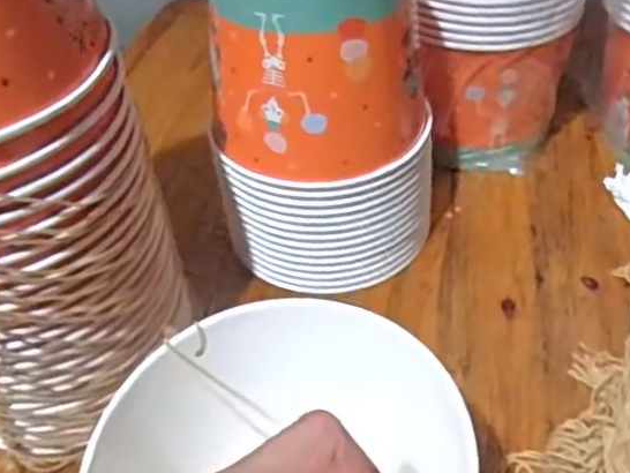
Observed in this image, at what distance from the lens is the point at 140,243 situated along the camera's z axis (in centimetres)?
43.9

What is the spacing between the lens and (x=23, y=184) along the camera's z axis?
1.153ft

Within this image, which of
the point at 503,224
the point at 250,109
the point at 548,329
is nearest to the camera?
the point at 250,109

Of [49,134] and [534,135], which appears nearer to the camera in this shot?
[49,134]

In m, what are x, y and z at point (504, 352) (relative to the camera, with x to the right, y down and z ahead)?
(0.131, 0.079, 0.504)

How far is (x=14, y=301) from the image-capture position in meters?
0.390

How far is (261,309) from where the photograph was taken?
0.371 metres

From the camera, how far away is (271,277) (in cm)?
56.5

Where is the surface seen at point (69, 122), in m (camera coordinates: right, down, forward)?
(-0.122, -0.057, 0.357)

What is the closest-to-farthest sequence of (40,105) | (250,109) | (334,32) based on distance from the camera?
(40,105)
(334,32)
(250,109)

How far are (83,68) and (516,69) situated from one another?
1.136 feet

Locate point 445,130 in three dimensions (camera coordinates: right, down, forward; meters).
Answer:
(0.114, -0.092, 0.614)

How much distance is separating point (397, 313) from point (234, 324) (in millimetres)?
190

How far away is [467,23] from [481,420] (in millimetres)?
284

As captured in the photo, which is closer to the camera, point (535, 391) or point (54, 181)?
point (54, 181)

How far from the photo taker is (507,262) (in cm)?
56.0

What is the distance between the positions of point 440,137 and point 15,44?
15.32 inches

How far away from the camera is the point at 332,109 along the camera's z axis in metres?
0.447

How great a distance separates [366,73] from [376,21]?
1.28 inches

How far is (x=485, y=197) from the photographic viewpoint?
2.016ft

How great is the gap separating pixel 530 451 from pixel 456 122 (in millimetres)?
274

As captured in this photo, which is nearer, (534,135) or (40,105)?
(40,105)

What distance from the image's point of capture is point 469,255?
1.869ft
